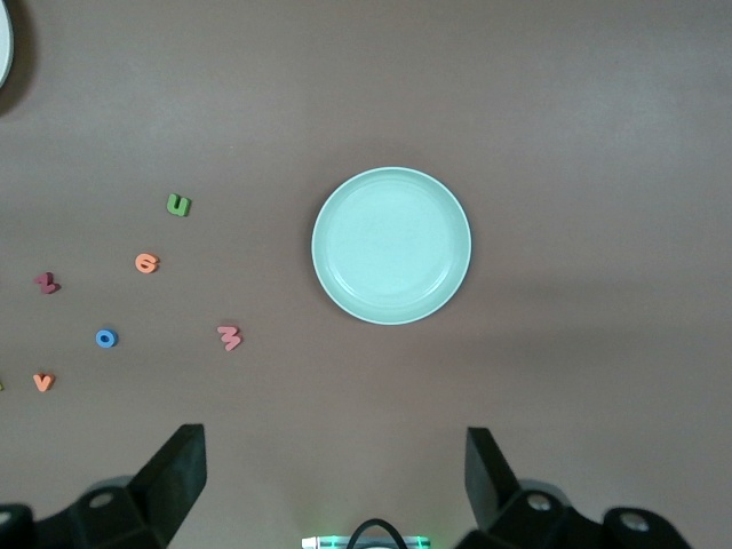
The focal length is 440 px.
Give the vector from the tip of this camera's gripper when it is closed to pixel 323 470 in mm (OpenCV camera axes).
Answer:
(-56, 226, 483)

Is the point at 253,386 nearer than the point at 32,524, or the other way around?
the point at 32,524

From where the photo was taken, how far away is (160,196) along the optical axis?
56.1cm

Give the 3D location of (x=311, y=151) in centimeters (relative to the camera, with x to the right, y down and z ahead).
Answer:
(-7.1, -15.5, 55.0)

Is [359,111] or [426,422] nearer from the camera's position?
[359,111]

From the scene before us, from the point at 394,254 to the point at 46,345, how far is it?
1.620 ft

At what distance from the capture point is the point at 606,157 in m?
0.554

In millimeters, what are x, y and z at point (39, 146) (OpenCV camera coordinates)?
(-412, -162, 548)

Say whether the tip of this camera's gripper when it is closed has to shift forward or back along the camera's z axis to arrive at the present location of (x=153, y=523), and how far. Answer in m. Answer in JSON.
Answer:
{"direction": "back", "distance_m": 0.049}

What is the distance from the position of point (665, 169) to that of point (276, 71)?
0.502 m

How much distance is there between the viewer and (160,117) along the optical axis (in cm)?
54.1

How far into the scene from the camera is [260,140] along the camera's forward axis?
54.7cm

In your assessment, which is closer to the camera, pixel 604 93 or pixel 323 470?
pixel 604 93

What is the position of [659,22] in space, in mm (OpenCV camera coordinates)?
(346, -302, 522)

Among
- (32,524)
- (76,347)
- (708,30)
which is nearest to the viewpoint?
(32,524)

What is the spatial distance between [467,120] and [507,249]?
0.172m

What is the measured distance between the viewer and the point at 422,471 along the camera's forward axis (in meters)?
0.648

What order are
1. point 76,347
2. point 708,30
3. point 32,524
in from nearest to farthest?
point 32,524 → point 708,30 → point 76,347

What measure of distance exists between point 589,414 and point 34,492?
0.821 metres

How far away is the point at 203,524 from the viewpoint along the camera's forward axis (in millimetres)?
666

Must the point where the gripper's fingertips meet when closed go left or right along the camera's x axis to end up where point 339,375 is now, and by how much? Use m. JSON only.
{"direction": "left", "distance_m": 0.030}

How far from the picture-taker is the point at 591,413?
2.062 ft

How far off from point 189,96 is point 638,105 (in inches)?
21.73

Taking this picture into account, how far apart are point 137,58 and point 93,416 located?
1.599ft

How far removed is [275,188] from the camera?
56.0cm

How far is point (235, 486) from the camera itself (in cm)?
65.3

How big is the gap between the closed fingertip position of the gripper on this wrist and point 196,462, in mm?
50
